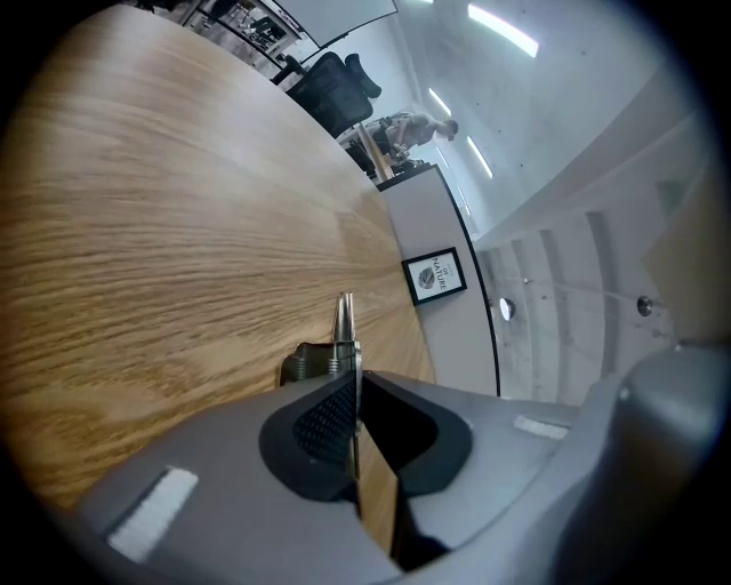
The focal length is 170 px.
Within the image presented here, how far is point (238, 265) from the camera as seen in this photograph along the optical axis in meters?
0.093

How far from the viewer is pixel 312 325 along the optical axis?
5.52 inches

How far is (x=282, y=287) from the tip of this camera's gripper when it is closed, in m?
0.087

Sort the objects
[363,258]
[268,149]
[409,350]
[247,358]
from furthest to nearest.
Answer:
[409,350], [363,258], [268,149], [247,358]

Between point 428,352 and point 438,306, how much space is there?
0.587ft

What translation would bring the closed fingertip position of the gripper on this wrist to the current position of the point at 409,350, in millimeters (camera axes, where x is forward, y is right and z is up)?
(270, 105, -88)

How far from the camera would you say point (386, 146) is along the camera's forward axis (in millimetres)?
1555

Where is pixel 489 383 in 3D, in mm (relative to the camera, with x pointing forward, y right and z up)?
(539, 509, -372)

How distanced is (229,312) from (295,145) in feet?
0.742

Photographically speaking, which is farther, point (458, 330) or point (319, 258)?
point (458, 330)

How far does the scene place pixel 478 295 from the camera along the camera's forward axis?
544 mm

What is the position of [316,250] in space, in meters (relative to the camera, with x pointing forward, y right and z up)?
(0.173, -0.045, 0.040)

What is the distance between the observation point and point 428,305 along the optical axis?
0.615 metres

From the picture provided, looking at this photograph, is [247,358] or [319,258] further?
[319,258]

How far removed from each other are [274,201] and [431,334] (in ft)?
2.121

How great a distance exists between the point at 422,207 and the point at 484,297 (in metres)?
0.403

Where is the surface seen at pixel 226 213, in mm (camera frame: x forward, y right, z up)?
(91, -88, 50)

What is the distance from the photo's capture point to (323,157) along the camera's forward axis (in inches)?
9.84

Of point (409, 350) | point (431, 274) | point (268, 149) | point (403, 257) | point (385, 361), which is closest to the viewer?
point (268, 149)

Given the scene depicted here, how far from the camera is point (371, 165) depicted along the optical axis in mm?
803

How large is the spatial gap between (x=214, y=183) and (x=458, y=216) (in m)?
0.674

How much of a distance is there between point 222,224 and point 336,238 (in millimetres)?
143

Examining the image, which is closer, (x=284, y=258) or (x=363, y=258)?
(x=284, y=258)

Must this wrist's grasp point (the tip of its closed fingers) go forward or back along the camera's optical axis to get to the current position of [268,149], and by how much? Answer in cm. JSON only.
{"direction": "forward", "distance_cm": 2.6}

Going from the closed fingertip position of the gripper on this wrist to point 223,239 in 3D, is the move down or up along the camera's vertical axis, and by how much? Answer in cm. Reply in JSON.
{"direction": "up", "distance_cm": 8.4}

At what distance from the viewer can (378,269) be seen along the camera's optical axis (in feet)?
1.096

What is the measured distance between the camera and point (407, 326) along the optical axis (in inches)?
16.28
